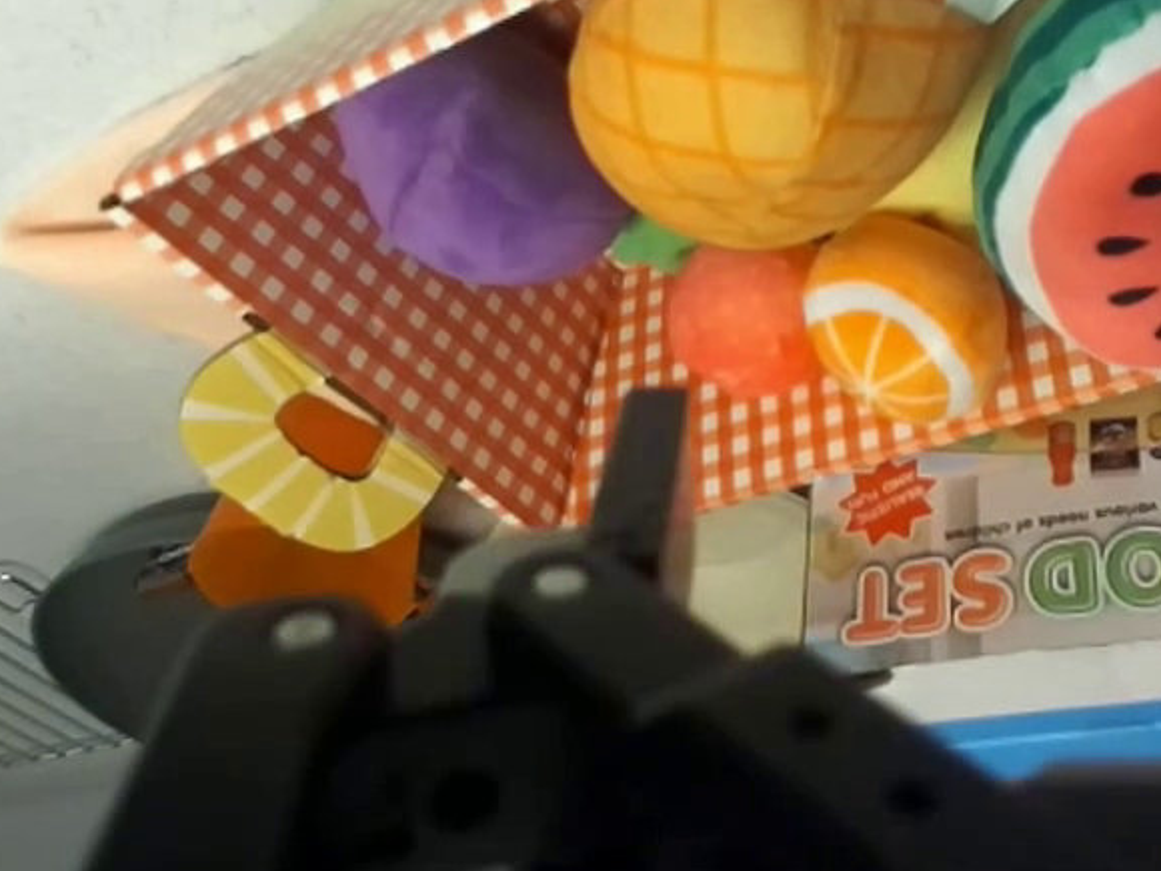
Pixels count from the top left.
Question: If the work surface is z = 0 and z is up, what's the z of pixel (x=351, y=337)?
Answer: 98 millimetres

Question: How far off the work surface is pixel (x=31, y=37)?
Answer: 0 millimetres

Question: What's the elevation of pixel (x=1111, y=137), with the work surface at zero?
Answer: 130 millimetres

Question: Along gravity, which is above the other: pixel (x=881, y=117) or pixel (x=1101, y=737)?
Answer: pixel (x=1101, y=737)

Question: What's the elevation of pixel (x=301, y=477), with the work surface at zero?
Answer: 116 millimetres

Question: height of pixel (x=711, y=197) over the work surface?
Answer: 124 millimetres

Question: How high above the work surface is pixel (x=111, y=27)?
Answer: 0 millimetres

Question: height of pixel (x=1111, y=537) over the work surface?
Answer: 132 millimetres

